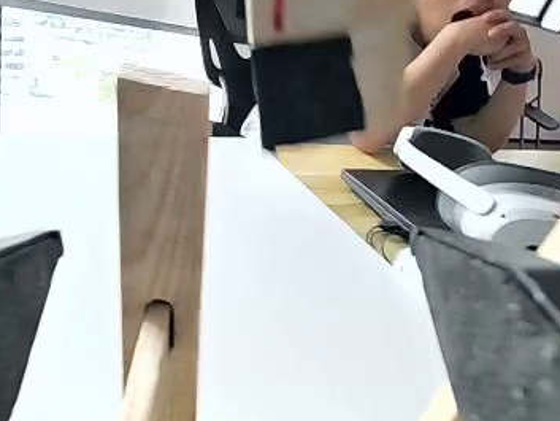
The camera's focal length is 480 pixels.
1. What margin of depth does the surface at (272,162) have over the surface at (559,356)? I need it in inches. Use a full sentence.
Subtracting the depth of the surface at (559,356) from that of the surface at (272,162) gives 26 inches.
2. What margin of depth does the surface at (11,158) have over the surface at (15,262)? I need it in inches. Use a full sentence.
Subtracting the depth of the surface at (15,262) from that of the surface at (11,158) gives 18 inches.
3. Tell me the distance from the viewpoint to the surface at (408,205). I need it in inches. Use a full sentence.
The camera is separated from the surface at (408,205) by 28 inches.
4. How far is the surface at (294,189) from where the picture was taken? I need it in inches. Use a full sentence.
From the viewpoint of this photo, the surface at (294,189) is 26 inches away.
